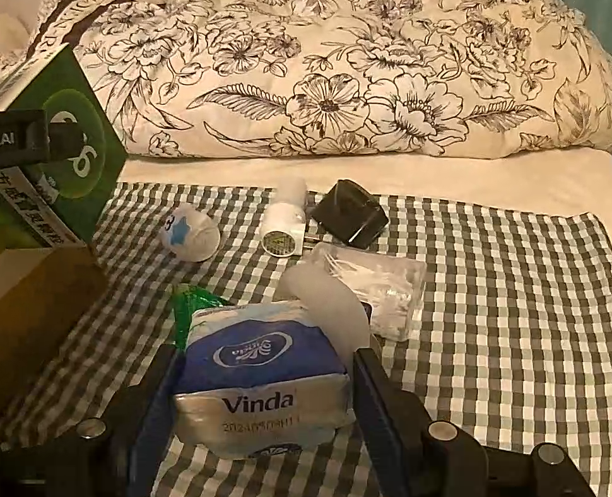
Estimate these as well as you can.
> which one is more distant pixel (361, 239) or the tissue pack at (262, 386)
Of pixel (361, 239) and the tissue pack at (262, 386), the one sitting further away is pixel (361, 239).
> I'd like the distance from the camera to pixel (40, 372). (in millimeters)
Measured from the camera, pixel (40, 372) is 282 millimeters away.
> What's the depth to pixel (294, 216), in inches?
Pixel (294, 216) is at a depth of 14.8 inches.
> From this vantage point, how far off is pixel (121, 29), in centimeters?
From where the picture was taken, pixel (121, 29) is about 50.8 centimeters away.
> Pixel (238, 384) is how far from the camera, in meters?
Pixel (238, 384) is at a depth of 0.104 meters.
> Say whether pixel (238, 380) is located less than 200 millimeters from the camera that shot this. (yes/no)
yes
